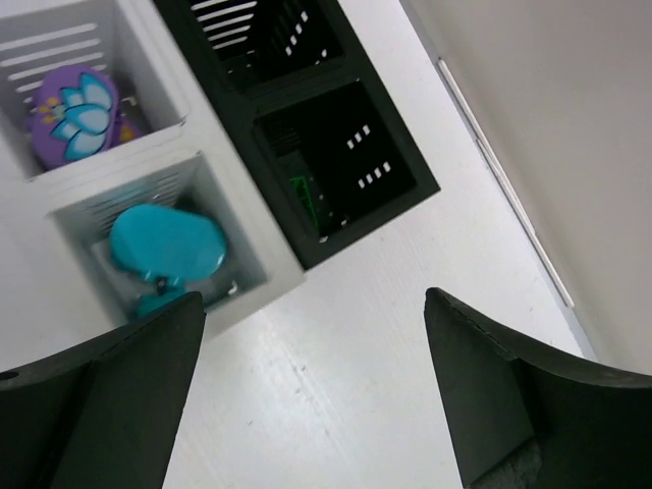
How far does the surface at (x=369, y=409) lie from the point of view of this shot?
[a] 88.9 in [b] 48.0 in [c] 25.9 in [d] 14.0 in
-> [d]
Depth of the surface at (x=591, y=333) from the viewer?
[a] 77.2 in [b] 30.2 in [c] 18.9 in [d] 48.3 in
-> [c]
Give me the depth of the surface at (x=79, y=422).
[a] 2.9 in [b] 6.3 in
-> [a]
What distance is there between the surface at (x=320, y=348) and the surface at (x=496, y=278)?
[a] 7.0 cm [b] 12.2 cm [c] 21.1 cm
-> [c]
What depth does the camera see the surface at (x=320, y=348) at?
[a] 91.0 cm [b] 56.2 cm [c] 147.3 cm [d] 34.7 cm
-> [d]
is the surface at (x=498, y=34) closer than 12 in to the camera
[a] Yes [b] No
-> [b]
